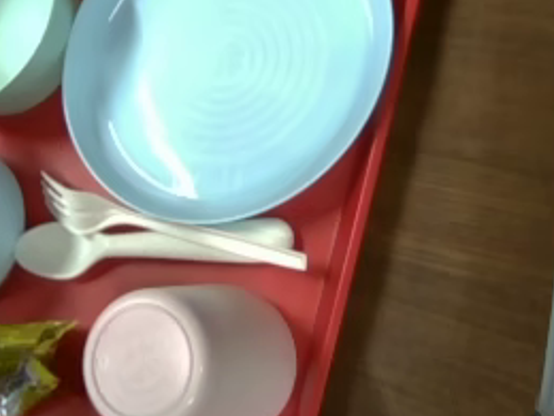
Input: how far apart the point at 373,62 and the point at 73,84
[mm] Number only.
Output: 166
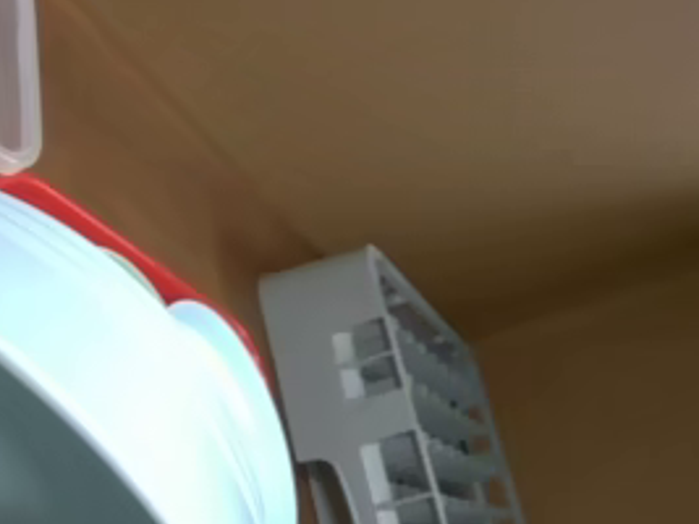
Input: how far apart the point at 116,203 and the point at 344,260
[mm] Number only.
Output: 229
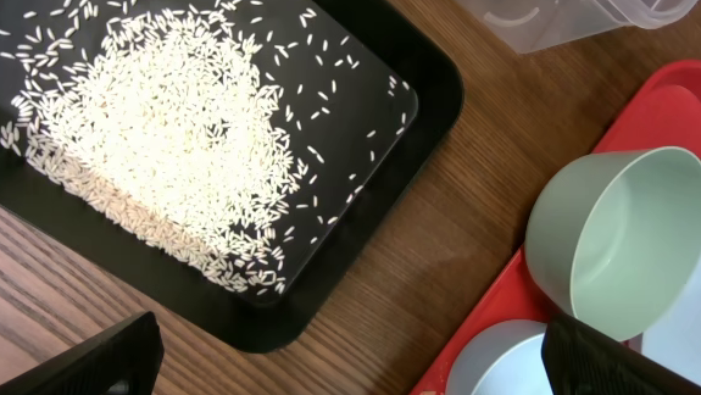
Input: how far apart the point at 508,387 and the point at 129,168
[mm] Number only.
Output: 281
